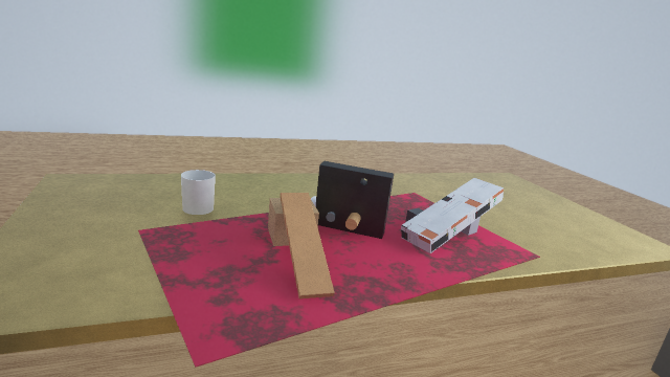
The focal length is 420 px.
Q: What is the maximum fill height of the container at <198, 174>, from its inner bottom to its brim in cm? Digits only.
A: 6.6
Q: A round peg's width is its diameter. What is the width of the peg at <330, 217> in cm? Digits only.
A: 1.7
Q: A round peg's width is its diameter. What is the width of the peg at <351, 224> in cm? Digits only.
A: 2.1
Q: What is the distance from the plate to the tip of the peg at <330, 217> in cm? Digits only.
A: 0.7
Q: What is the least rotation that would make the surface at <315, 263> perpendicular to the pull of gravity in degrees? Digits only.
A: 21
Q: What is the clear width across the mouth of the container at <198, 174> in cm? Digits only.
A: 5.8
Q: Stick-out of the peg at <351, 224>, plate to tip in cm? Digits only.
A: 3.2
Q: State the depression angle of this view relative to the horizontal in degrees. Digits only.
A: 20
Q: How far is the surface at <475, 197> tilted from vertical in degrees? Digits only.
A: 74
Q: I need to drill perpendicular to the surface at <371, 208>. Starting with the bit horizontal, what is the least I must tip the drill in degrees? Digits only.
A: 0
